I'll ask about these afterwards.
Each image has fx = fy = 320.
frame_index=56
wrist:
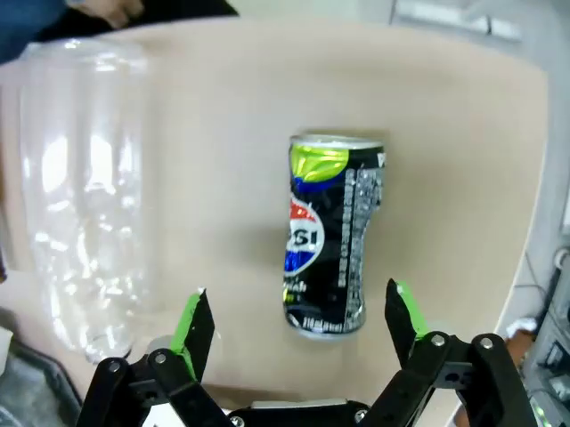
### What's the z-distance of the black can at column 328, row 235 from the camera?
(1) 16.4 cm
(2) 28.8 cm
1

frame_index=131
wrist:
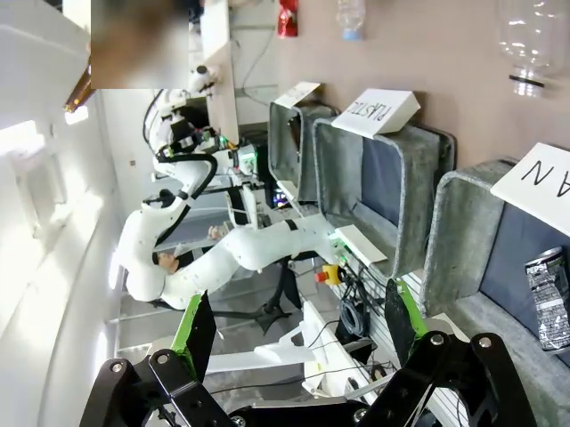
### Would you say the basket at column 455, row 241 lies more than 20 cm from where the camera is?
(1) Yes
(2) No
1

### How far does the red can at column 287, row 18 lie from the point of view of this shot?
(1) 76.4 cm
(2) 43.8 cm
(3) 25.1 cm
1

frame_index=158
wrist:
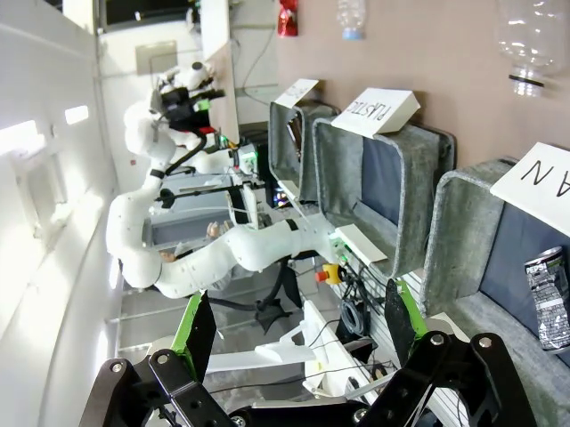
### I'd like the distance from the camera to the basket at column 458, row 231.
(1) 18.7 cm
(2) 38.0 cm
2

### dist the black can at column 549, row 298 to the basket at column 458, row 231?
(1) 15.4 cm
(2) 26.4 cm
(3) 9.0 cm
1

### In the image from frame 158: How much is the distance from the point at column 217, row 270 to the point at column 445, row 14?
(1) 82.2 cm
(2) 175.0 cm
1

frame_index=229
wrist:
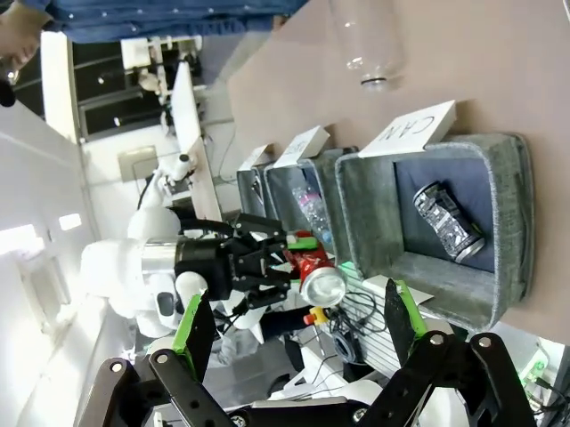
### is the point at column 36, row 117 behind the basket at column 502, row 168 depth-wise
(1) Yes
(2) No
1

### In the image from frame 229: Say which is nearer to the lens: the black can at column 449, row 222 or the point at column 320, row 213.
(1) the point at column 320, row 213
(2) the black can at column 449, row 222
2

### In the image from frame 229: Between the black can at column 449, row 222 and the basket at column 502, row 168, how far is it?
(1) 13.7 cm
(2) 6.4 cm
1

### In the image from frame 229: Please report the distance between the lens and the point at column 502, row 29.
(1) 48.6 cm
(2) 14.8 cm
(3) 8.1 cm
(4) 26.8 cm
4

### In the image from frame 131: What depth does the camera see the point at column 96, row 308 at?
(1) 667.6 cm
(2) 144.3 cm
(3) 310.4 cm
3

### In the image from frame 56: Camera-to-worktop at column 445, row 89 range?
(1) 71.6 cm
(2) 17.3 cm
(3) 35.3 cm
2

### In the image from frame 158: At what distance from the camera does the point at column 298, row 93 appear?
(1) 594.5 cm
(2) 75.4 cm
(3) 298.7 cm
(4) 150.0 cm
2

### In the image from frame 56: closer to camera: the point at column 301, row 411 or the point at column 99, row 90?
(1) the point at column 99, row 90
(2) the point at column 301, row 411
2

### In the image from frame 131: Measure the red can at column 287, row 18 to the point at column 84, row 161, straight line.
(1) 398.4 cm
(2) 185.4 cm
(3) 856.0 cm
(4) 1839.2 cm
1

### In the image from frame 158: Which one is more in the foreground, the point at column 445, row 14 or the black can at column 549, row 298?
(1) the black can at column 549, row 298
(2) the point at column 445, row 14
1

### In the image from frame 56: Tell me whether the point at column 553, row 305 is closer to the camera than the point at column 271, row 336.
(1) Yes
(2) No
2

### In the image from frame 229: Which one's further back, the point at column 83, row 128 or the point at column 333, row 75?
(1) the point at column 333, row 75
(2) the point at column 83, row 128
2

